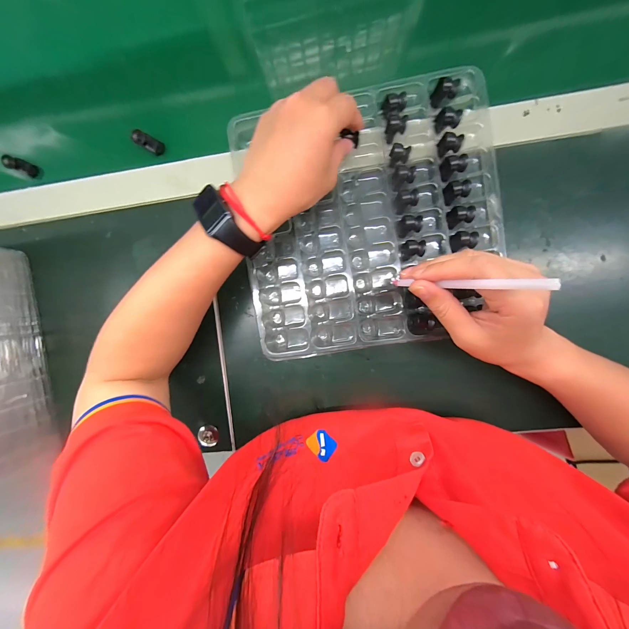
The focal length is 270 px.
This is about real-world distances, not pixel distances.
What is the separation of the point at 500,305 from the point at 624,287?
22.3cm

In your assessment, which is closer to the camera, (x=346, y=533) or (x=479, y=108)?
(x=346, y=533)

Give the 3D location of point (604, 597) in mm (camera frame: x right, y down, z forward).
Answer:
(130, 126, 122)

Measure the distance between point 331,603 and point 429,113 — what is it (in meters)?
0.38

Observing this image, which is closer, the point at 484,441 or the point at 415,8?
the point at 484,441

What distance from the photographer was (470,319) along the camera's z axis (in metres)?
0.20

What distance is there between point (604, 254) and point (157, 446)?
451 mm

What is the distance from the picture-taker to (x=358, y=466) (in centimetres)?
21.6

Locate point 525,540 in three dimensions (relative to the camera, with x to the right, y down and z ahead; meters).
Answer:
(0.110, 0.118, 0.143)

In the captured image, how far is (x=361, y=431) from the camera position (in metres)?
0.25

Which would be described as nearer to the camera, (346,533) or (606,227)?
(346,533)

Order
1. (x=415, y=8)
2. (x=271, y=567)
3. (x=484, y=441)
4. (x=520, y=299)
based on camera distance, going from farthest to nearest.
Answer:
(x=415, y=8) > (x=484, y=441) > (x=520, y=299) > (x=271, y=567)

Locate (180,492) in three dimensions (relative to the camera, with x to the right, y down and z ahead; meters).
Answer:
(-0.092, 0.122, 0.189)

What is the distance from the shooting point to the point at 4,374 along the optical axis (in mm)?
298

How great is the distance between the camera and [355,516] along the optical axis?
0.15 m

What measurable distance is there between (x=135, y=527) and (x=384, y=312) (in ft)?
0.82

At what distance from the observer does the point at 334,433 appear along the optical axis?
245 millimetres

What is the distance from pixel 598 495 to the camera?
0.20 meters

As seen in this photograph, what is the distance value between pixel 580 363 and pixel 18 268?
1.928 ft

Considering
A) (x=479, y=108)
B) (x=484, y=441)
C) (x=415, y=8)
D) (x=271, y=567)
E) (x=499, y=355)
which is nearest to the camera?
(x=271, y=567)

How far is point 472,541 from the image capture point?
0.526 feet

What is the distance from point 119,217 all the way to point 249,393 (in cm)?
31.4

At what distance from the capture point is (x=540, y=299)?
0.17 metres
